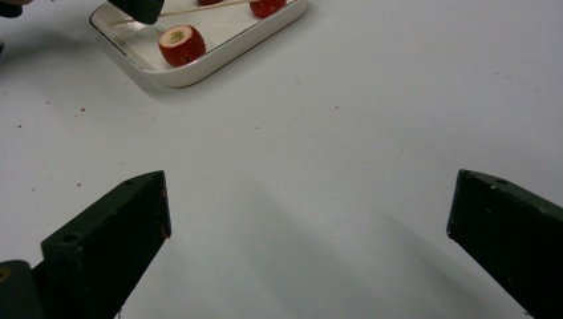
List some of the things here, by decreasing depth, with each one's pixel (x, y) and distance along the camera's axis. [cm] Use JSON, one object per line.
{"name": "white rectangular tray", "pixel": [230, 31], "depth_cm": 22.5}
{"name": "red cored fruit", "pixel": [179, 45], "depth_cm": 18.8}

